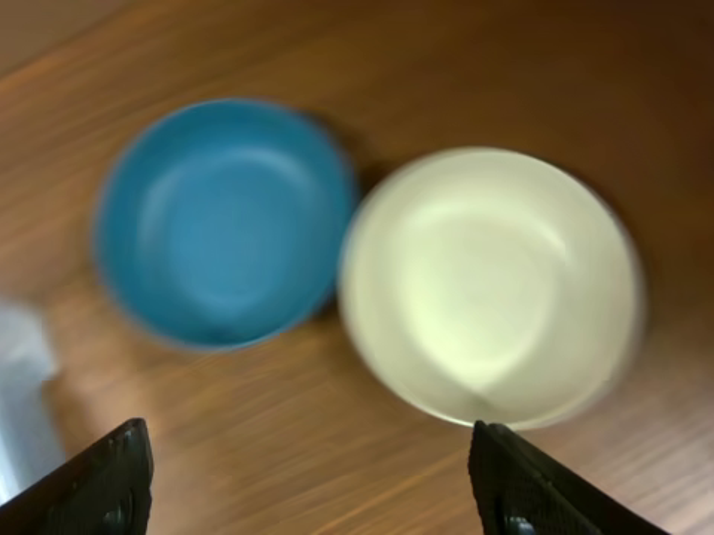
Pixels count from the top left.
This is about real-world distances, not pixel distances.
Question: How much distance lies between point (339, 268) and point (466, 202), point to point? Tell me briefly.
Answer: Close to 4.6 inches.

Question: How much distance lies between point (206, 366) and point (298, 256), point to point? Tell me briefly.
Answer: Around 4.6 inches, point to point.

Question: How far does the camera sit from point (466, 202)? Tell me briefly.
Answer: Roughly 15.8 inches from the viewpoint.

Question: Please estimate how far point (574, 372) lies from point (403, 425). Tell me briefly.
Answer: Roughly 5.1 inches.

